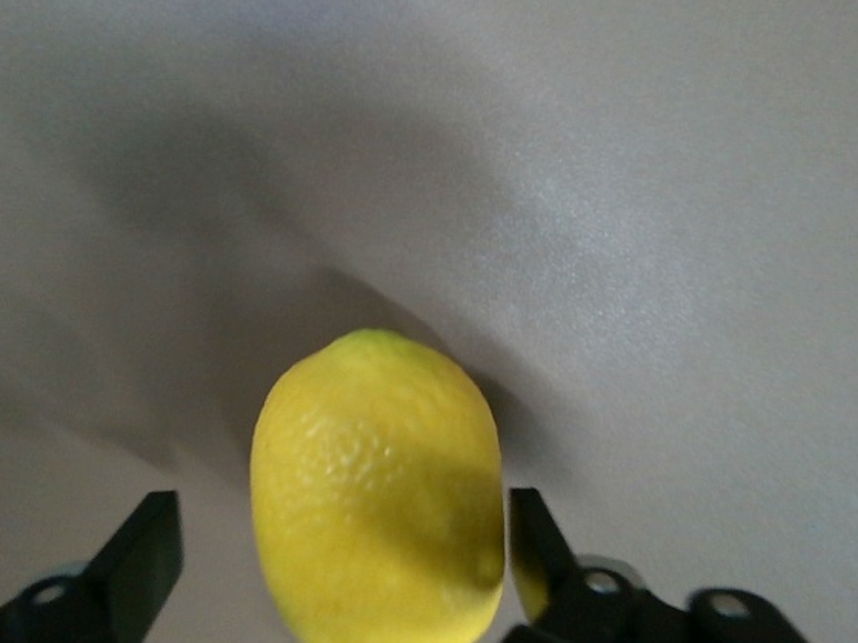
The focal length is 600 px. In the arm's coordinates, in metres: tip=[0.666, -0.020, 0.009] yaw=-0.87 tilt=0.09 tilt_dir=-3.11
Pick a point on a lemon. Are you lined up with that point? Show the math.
Lemon: pixel (375, 494)
Where the gripper would land: (346, 500)
Error right in the picture: about 0.011 m
Error up in the picture: about 0.025 m
Picture right, in the arm's axes = (cos(yaw), sin(yaw)) = (cos(-0.87), sin(-0.87)) = (0.645, -0.764)
Picture up, in the arm's axes = (-sin(yaw), cos(yaw)) = (0.764, 0.645)
Move = error right * picture right + error up * picture up = 0.011 * (0.645, -0.764) + 0.025 * (0.764, 0.645) = (0.026, 0.008) m
New position = tip + move = (0.666, -0.020) + (0.026, 0.008) = (0.692, -0.012) m
Length of the move = sqrt(0.026^2 + 0.008^2) = 0.027 m
Lined up (within 0.02 m)? 0.027 >= 0.02, so no
